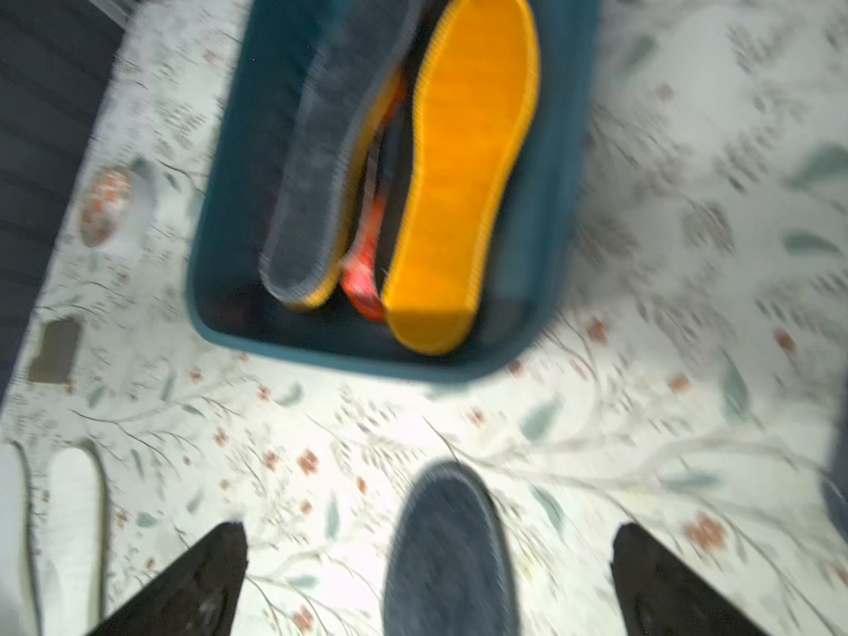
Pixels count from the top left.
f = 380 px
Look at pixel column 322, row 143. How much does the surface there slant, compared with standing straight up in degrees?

87

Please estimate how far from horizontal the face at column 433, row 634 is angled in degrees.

2

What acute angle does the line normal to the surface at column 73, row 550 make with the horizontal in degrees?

85

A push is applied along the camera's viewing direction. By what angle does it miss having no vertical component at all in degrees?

63

